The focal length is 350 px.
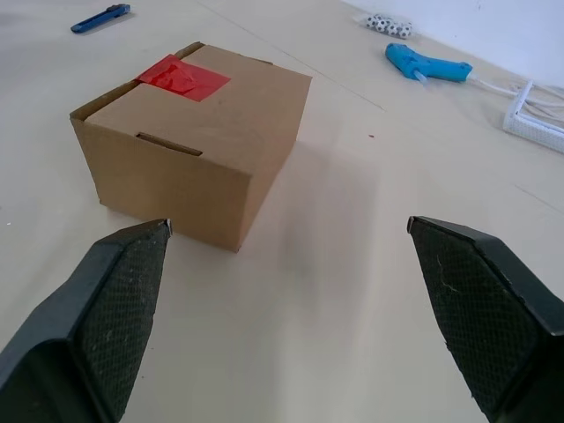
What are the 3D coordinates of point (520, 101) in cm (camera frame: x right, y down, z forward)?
(30.6, -13.4, 42.9)

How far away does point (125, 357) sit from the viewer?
0.069 m

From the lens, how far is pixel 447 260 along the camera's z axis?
8.1 centimetres

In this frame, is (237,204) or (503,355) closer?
(503,355)

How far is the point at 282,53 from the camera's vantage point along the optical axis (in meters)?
0.448

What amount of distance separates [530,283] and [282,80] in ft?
0.706

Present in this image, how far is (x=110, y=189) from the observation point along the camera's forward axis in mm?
194

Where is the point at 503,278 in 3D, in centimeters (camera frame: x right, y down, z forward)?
(4.3, 1.3, 6.4)

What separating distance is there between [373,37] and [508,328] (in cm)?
61.0

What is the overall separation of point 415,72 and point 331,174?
0.885 ft

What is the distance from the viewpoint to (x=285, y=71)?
259 millimetres

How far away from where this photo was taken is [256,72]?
24.7cm

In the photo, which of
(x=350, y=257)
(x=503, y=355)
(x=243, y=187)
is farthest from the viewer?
(x=350, y=257)

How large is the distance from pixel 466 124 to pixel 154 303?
0.424 m

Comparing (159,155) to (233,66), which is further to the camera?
(233,66)

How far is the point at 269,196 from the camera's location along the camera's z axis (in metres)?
0.249

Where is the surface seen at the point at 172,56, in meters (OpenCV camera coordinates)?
(-0.070, -0.104, 0.237)

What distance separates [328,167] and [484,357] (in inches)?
8.88

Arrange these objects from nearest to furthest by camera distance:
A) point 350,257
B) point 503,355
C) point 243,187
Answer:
point 503,355
point 243,187
point 350,257

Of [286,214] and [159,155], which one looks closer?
[159,155]

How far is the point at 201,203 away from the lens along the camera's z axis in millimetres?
180

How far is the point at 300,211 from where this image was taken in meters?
0.246

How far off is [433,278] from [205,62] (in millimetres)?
215
